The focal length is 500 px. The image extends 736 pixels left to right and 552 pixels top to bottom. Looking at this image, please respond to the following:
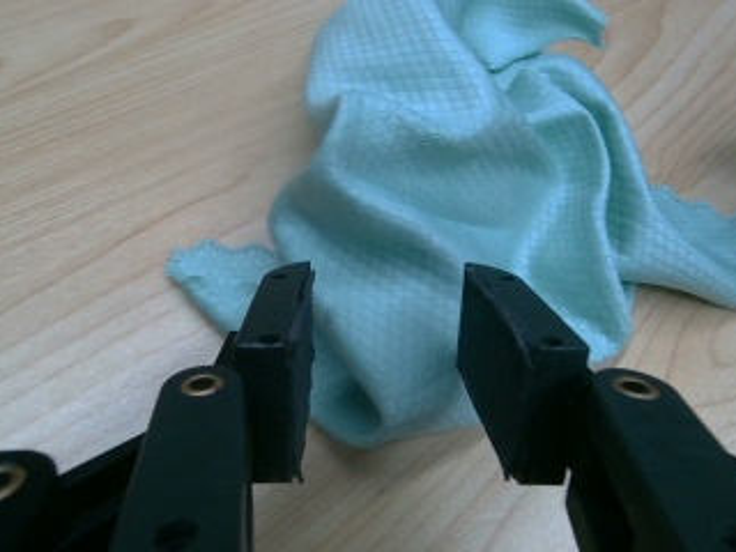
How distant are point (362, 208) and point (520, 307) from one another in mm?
37

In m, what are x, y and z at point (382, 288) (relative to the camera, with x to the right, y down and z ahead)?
(0.003, 0.003, 0.105)

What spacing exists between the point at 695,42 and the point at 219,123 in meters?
0.22

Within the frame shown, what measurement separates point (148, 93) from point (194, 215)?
0.06m

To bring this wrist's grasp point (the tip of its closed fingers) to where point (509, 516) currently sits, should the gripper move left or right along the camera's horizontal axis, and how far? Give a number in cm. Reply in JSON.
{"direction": "right", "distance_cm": 3.0}

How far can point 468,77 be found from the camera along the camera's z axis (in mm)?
122

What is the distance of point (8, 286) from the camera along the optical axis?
0.425 feet

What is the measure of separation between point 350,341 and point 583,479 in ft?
0.16

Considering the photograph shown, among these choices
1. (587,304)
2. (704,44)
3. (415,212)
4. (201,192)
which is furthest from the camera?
(704,44)

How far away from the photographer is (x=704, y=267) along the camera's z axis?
154 mm

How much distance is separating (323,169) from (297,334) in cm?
4.0

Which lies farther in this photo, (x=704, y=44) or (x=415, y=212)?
(x=704, y=44)

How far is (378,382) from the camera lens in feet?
0.32

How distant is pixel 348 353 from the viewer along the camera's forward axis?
3.98 inches

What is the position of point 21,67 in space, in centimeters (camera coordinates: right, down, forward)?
(-12.5, -7.5, 17.2)

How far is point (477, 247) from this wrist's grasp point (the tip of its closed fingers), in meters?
0.03

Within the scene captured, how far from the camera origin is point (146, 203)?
0.15 metres

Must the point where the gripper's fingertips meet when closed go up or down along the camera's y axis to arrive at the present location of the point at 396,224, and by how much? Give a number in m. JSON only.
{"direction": "up", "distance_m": 0.018}

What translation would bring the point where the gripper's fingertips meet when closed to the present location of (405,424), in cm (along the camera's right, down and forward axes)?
(0.5, 2.3, -1.0)

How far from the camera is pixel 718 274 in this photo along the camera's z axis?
0.16 m

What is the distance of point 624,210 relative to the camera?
0.15m

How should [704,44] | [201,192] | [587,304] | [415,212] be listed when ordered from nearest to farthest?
[415,212] < [587,304] < [201,192] < [704,44]

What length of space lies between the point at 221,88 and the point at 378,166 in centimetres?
10.0

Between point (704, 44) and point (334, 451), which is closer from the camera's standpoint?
point (334, 451)

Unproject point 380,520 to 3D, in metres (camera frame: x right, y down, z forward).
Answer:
(0.003, 0.056, 0.114)

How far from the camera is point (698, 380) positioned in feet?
0.48

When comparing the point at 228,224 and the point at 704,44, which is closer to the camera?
the point at 228,224
